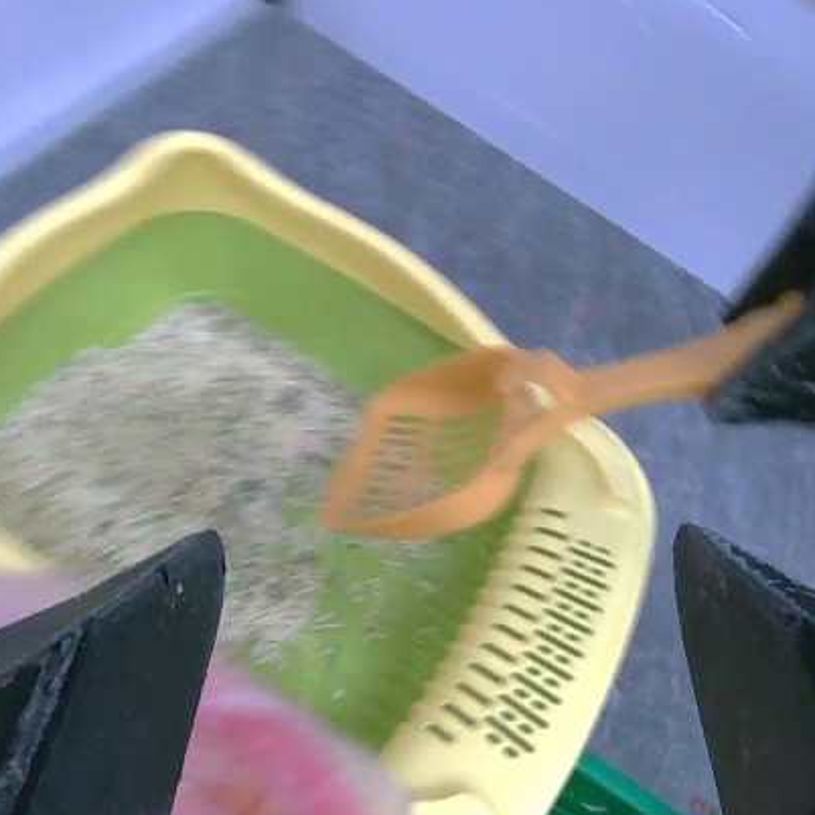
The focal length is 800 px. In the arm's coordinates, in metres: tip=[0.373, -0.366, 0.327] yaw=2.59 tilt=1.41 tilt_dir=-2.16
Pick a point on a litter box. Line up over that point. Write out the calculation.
Litter box: pixel (481, 710)
Spot straight below the gripper: (308, 788)
Error right in the picture ≈ 0.070 m
Error up in the picture ≈ 0.024 m
Picture right, in the arm's axes = (cos(yaw), sin(yaw)) = (cos(2.59), sin(2.59)) = (-0.852, 0.524)
Picture up, in the arm's axes = (-sin(yaw), cos(yaw)) = (-0.524, -0.852)
Move = error right × picture right + error up × picture up = 0.070 × (-0.852, 0.524) + 0.024 × (-0.524, -0.852) = (-0.072, 0.016) m
Goal = tip + move = (0.373, -0.366) + (-0.072, 0.016) = (0.301, -0.350) m
Length of the move = √((-0.072)² + 0.016²) = 0.074 m
Lined up before the move (within 0.02 m)? 0.074 ≥ 0.02, so no
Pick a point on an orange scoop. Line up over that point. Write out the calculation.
Orange scoop: pixel (451, 434)
Spot straight below the gripper: (308, 788)
Error right in the picture ≈ 0.048 m
Error up in the picture ≈ 0.149 m
Picture right, in the arm's axes = (cos(yaw), sin(yaw)) = (cos(2.59), sin(2.59)) = (-0.852, 0.524)
Picture up, in the arm's axes = (-sin(yaw), cos(yaw)) = (-0.524, -0.852)
Move = error right × picture right + error up × picture up = 0.048 × (-0.852, 0.524) + 0.149 × (-0.524, -0.852) = (-0.119, -0.102) m
Goal = tip + move = (0.373, -0.366) + (-0.119, -0.102) = (0.254, -0.468) m
Length of the move = √((-0.119)² + (-0.102)²) = 0.157 m
Lined up before the move (within 0.02 m)? 0.157 ≥ 0.02, so no
